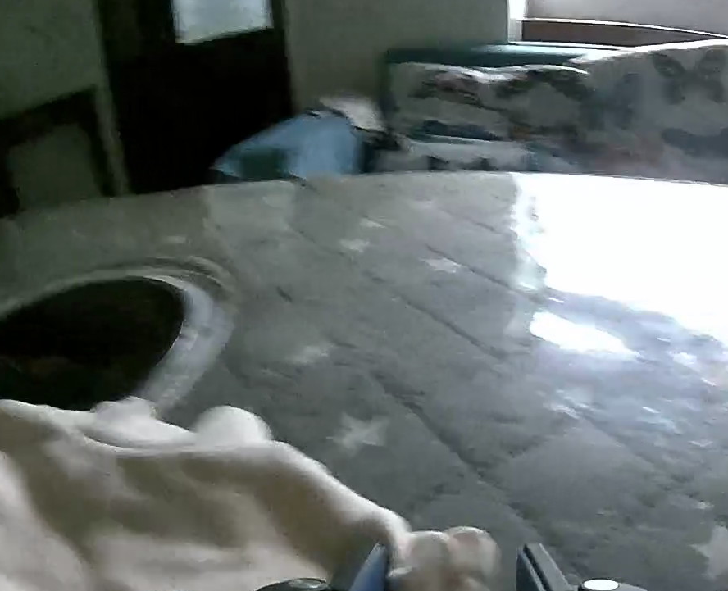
The range from the camera to pixel <557, 128> is 166.2 centimetres.
The range from the camera to pixel <494, 42> is 190.1 centimetres.
The range from the camera to pixel <29, 302> is 45.5 centimetres.
The range from the camera to pixel <649, 326> is 29.1 centimetres.
The range from the camera to pixel <273, 424> is 25.7 centimetres.
